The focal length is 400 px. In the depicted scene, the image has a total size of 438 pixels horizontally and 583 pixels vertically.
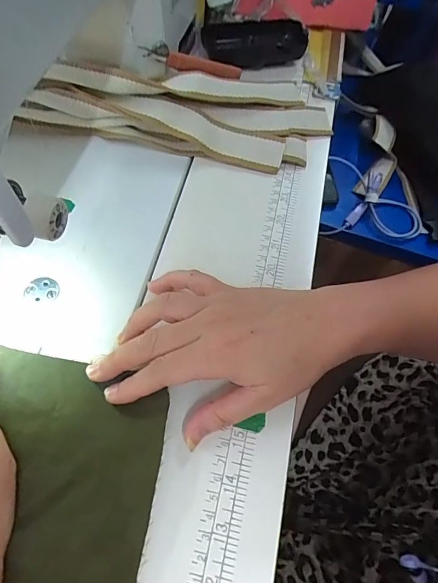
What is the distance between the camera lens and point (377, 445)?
387 mm

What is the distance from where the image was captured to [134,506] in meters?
0.218

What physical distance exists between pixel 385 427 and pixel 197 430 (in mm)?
232

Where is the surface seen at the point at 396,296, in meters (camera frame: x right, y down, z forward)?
(0.124, 0.004, 0.276)

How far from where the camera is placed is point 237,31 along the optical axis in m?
0.440

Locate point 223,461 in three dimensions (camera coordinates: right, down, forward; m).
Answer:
(0.003, 0.104, 0.242)

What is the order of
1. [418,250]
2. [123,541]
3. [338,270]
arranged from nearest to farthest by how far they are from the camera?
[123,541]
[418,250]
[338,270]

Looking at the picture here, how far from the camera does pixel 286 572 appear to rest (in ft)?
1.227

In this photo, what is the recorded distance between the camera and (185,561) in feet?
0.711

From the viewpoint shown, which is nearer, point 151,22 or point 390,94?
point 151,22

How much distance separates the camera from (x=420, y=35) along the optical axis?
24.40 inches

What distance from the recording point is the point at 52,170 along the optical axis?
336mm

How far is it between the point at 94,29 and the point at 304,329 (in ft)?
0.940

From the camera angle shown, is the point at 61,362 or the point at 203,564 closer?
the point at 203,564

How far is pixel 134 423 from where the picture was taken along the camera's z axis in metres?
0.247

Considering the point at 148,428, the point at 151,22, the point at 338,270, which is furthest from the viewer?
the point at 338,270

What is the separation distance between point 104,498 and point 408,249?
0.478 metres

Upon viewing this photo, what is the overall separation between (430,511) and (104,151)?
41.0cm

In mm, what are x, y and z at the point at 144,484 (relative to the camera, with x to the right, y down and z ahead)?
(-42, 109, 224)

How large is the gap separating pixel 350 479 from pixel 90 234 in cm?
34.1

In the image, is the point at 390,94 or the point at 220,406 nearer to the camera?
the point at 220,406

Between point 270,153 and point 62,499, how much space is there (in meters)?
0.309

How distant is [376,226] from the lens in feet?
1.783
